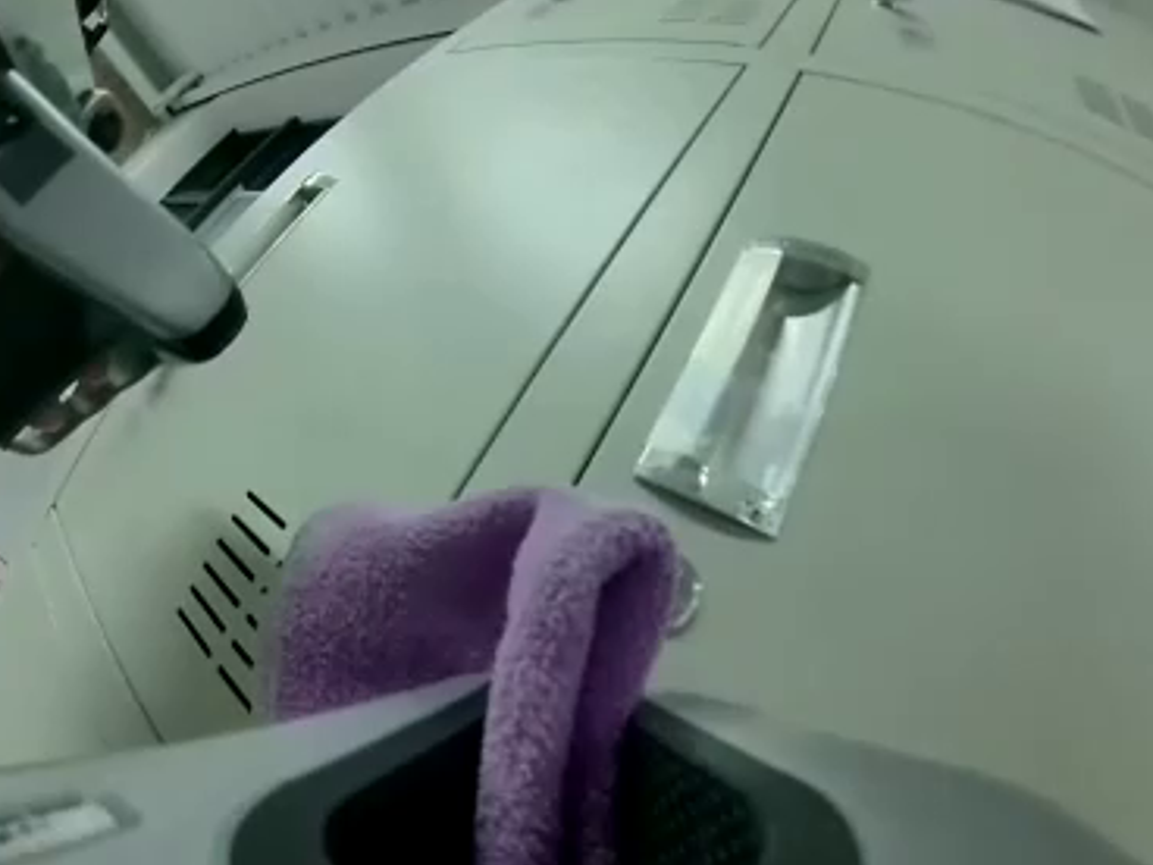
Question: What gripper opening do I need for the chrome handle near x=740, y=415? Report lengths in cm. Number only.
Answer: 4.4

Question: Who is nearer to the camera, the chrome handle near x=740, y=415 or the purple terry cloth near x=546, y=590?
Answer: purple terry cloth

